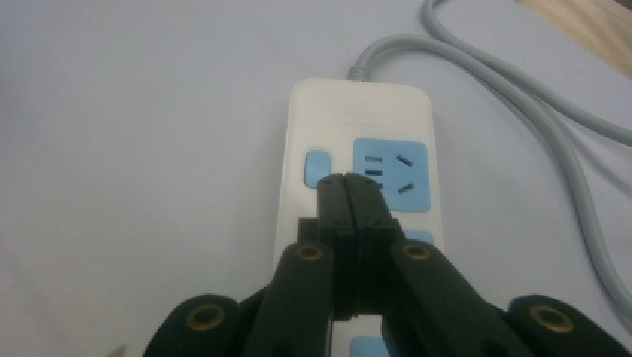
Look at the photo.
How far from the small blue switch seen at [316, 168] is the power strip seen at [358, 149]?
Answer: about 2.2 cm
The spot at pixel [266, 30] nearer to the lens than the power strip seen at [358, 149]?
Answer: no
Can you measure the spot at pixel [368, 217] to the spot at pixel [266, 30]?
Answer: about 17.2 cm
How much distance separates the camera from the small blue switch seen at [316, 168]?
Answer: about 14.6 cm
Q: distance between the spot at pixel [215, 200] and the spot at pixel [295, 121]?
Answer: about 5.9 cm
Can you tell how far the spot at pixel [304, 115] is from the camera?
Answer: about 15.7 cm
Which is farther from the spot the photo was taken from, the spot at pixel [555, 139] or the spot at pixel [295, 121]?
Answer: the spot at pixel [555, 139]
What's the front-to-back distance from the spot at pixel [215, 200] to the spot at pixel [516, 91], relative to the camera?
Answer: about 2.9 cm
